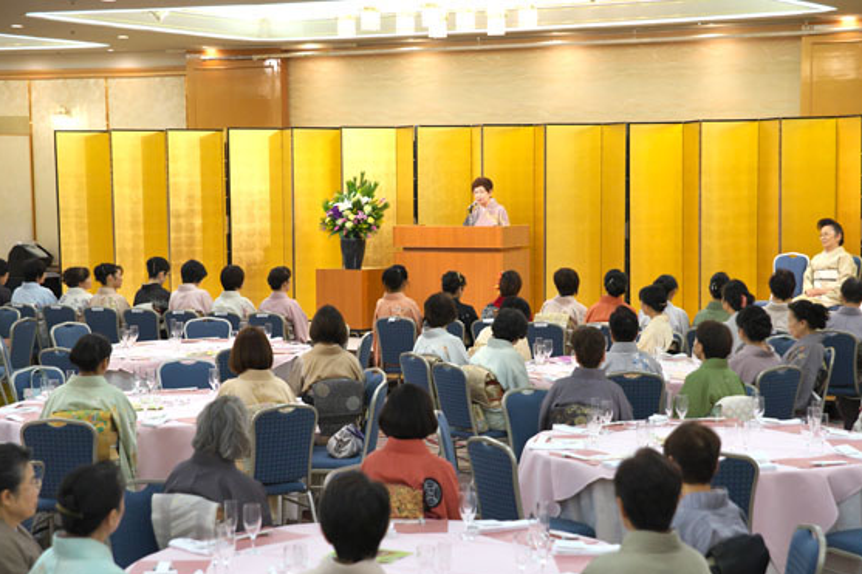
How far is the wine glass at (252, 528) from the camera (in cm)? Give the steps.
Opposite edges: (252, 503), (252, 549)
Real size ≈ 15.7 cm
Apparent size = 549 − 503 = 46 px
Focal length ≈ 1240 px
Distance = focal length × real size / apparent size = 1240 × 15.7 / 46 = 423.2 cm
